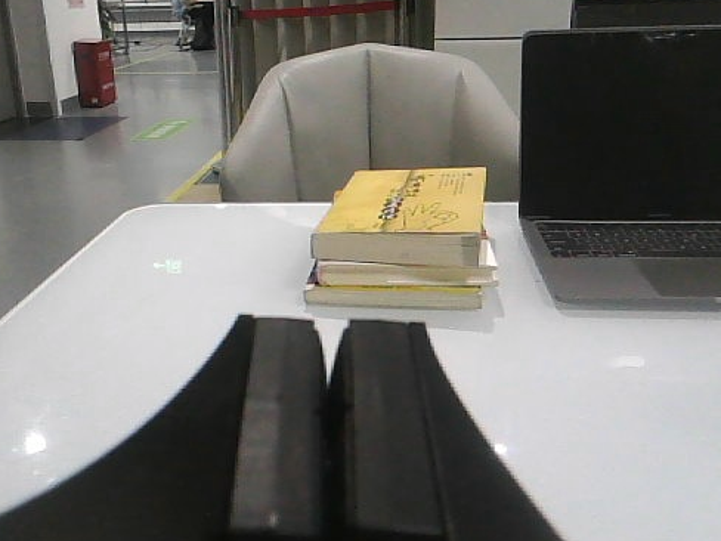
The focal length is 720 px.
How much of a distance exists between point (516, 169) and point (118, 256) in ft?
1.964

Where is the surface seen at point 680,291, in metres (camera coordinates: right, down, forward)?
(0.269, 0.017, 0.631)

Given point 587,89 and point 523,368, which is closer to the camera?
point 523,368

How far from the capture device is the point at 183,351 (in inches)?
22.25

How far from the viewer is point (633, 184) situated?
798mm

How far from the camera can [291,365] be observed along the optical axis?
103 mm

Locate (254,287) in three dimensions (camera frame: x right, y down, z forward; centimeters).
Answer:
(-9.8, 1.6, 67.5)

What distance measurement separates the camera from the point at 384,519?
0.243 ft

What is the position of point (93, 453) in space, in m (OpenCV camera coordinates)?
(-0.163, 0.111, 0.451)

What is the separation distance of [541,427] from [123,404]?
10.86 inches

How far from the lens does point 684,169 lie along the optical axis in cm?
79.1

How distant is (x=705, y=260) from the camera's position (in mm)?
690

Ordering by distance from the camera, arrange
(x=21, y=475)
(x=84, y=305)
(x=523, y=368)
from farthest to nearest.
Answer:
1. (x=84, y=305)
2. (x=523, y=368)
3. (x=21, y=475)

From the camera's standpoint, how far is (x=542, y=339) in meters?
0.577

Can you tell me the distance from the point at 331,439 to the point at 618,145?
0.770 meters

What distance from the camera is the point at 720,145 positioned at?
2.570ft

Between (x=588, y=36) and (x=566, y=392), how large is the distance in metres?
0.430

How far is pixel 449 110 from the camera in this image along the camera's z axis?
1.141 meters

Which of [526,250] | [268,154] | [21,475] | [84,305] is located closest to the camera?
[21,475]

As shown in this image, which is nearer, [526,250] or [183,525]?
[183,525]

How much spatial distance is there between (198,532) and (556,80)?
775 millimetres

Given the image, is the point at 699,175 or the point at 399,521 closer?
the point at 399,521

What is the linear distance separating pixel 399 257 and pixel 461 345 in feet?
0.315
